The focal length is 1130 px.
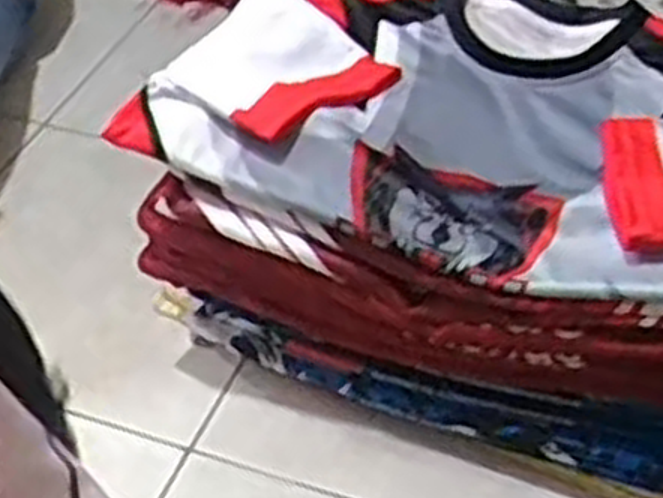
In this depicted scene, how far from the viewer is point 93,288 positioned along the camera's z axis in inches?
44.65

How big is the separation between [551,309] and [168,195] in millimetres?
332

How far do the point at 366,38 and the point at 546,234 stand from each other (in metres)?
0.269

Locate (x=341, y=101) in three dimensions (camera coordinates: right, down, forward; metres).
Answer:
(0.008, -0.124, 0.978)

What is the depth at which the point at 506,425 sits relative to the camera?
935 millimetres

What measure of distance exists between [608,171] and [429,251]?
0.144 m

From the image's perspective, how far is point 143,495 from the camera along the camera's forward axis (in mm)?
1003

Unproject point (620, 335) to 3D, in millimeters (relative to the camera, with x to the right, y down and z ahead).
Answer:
(205, 62, 819)

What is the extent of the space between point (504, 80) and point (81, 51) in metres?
0.745

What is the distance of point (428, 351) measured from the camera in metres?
0.918

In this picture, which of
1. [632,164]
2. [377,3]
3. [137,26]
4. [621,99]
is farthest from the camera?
[137,26]

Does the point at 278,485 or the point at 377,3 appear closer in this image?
the point at 278,485

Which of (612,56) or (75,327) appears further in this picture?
(75,327)

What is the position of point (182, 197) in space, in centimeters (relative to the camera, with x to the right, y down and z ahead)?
(-12.5, -4.3, 95.4)

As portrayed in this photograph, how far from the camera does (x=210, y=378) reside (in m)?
1.067

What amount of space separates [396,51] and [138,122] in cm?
24.5

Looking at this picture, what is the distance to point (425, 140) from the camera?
0.958 metres

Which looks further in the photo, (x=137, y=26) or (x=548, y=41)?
(x=137, y=26)

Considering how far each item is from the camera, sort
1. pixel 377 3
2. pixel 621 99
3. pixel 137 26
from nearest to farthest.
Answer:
1. pixel 621 99
2. pixel 377 3
3. pixel 137 26

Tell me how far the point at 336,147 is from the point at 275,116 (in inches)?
2.35

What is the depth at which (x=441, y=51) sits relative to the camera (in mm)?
1010

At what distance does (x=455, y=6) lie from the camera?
3.454 ft

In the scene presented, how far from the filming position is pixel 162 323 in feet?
3.694
